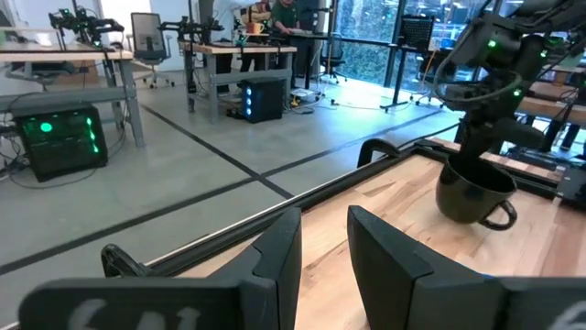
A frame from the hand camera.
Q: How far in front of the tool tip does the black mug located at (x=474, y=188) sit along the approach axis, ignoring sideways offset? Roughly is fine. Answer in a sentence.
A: The axial distance from the jaws to the black mug located at (x=474, y=188) is 13in.
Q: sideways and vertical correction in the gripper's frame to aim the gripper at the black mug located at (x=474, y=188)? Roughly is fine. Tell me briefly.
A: You'd move 11in right and 5in down.
